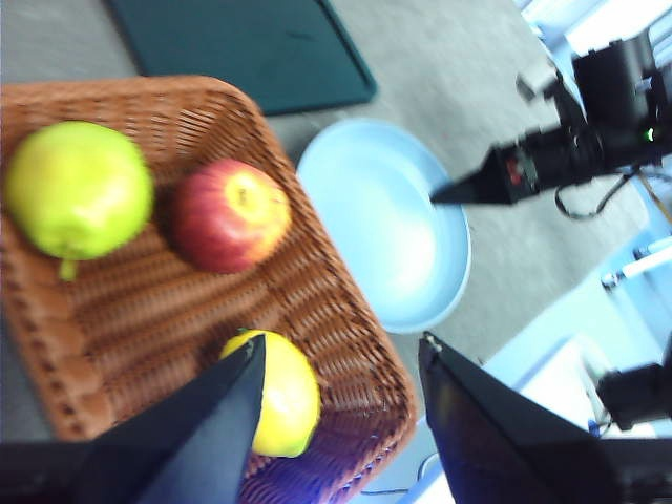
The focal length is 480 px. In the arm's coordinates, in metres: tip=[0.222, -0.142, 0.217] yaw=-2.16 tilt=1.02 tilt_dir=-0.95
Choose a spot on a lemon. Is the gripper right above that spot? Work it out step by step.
Lemon: pixel (286, 394)
Where the gripper would land: (170, 458)
Gap right in the picture ≈ 0.049 m
Gap up in the picture ≈ 0.031 m
Picture right, in the arm's axes = (cos(yaw), sin(yaw)) = (cos(-2.16), sin(-2.16)) = (-0.556, -0.831)
Picture up, in the arm's axes = (-sin(yaw), cos(yaw)) = (0.831, -0.556)
Move = gap right × picture right + gap up × picture up = 0.049 × (-0.556, -0.831) + 0.031 × (0.831, -0.556) = (-0.001, -0.058) m
New position = tip + move = (0.222, -0.142) + (-0.001, -0.058) = (0.221, -0.200) m
Distance to move = √((-0.001)² + (-0.058)²) = 0.058 m
Lined up (within 0.02 m)? 0.058 ≥ 0.02, so no
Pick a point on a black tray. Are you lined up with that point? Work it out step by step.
Black tray: pixel (243, 54)
Where the gripper would land: (170, 458)
Gap right in the picture ≈ -0.003 m
Gap up in the picture ≈ 0.364 m
Picture right, in the arm's axes = (cos(yaw), sin(yaw)) = (cos(-2.16), sin(-2.16)) = (-0.556, -0.831)
Picture up, in the arm's axes = (-sin(yaw), cos(yaw)) = (0.831, -0.556)
Move = gap right × picture right + gap up × picture up = -0.003 × (-0.556, -0.831) + 0.364 × (0.831, -0.556) = (0.304, -0.200) m
New position = tip + move = (0.222, -0.142) + (0.304, -0.200) = (0.526, -0.342) m
Distance to move = √(0.304² + (-0.200)²) = 0.364 m
Lined up (within 0.02 m)? 0.364 ≥ 0.02, so no
